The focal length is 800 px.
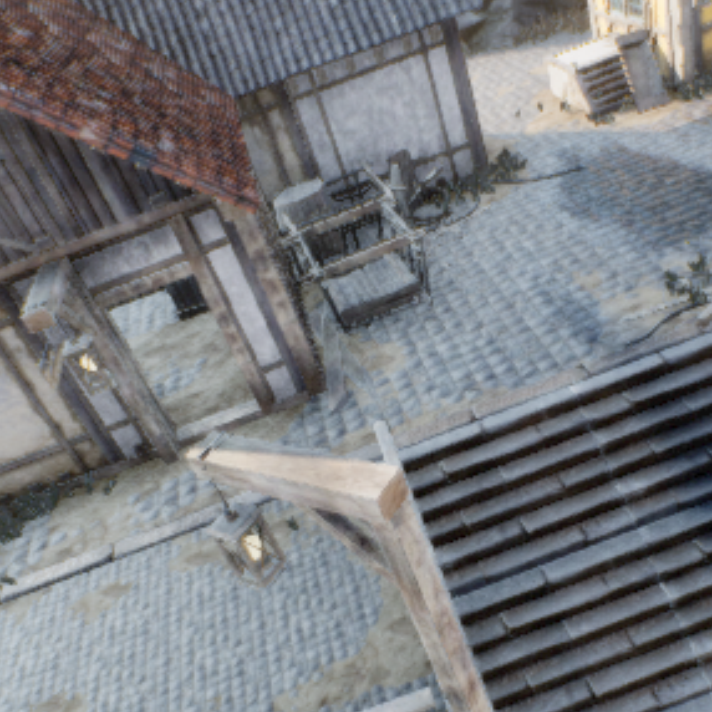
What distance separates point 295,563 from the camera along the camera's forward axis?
8291 mm

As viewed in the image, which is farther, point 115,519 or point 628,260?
point 628,260

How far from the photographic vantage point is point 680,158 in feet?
44.3

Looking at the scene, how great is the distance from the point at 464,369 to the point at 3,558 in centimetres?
631

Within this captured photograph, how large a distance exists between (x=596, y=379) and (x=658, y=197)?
186 inches

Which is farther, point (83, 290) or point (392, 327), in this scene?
point (392, 327)

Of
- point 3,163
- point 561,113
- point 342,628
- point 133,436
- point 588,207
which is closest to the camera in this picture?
point 342,628

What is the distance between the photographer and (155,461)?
10841 mm

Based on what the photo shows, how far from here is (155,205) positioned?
9116mm

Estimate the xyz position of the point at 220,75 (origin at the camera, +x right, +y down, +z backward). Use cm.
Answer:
(-210, -432, -1342)

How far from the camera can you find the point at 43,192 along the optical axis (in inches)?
351

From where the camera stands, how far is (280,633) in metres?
7.54

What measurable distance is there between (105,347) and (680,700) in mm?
7597

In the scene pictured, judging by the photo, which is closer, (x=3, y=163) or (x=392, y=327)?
(x=3, y=163)

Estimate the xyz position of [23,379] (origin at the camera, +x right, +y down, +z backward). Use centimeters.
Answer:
(-405, 36, -1009)

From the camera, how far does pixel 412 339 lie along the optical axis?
37.3 feet

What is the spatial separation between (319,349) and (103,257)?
3511 millimetres

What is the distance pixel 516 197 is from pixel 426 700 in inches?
421

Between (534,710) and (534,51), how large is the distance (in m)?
18.0

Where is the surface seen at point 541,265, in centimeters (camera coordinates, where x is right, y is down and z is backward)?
(279, -129, -1197)

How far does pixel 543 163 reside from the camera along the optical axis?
15147 millimetres

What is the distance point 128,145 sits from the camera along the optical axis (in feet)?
27.0

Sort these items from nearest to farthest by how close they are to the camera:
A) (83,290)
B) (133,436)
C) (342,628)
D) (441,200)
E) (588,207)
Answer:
(342,628)
(83,290)
(133,436)
(588,207)
(441,200)
